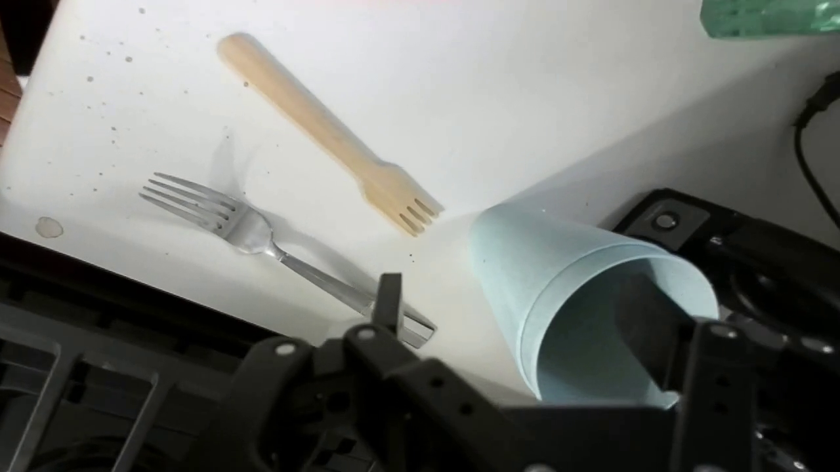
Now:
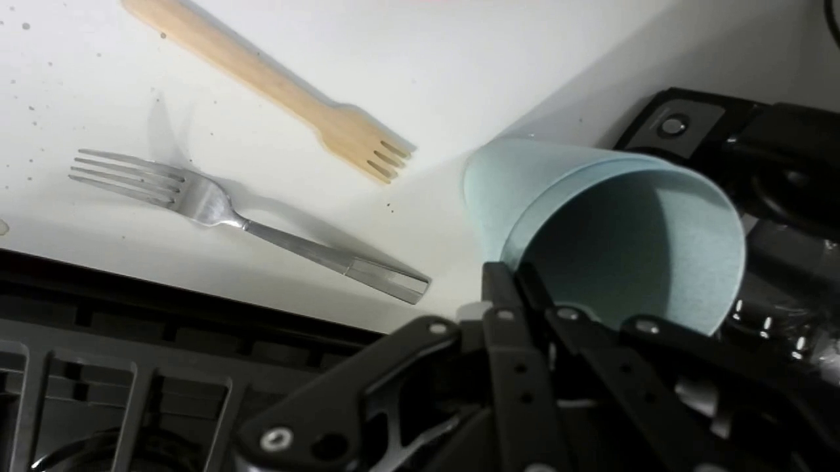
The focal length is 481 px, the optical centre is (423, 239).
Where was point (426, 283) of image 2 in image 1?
[432, 330]
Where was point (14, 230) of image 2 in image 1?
[66, 234]
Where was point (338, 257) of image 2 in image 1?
[358, 297]
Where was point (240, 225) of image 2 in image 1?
[277, 257]
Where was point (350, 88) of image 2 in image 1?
[396, 150]
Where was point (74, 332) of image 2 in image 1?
[109, 338]
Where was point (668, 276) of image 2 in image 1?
hidden
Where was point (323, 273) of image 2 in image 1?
[340, 309]
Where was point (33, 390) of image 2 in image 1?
[52, 393]
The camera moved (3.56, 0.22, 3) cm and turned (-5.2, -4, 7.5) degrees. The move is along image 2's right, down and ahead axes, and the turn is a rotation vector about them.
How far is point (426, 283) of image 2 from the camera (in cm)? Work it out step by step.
In image 1: (432, 330)
Lens distortion: small
With the camera's turn undone = (432, 330) rotated by (5.2, 4, -7.5) degrees = (474, 282)
Disparity in x = 474 - 426 = 48 px
Pixels from centre = 474 - 423 = 51 px
Depth = (focal length * move right - pixels from centre * move ahead) / disparity = (481 * 3.56 - 51 * 3) / 48 = (1712.36 - 153) / 48 = 1559.36 / 48 = 32.5 cm
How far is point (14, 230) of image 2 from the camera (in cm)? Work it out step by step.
In image 1: (66, 234)
Lens distortion: small
With the camera's turn undone = (66, 234) rotated by (5.2, 4, -7.5) degrees = (115, 234)
Disparity in x = 115 - 14 = 101 px
Pixels from centre = 115 - 423 = -308 px
Depth = (focal length * move right - pixels from centre * move ahead) / disparity = (481 * 3.56 - (-308) * 3) / 101 = (1712.36 - (-924)) / 101 = 2636.36 / 101 = 26.1 cm
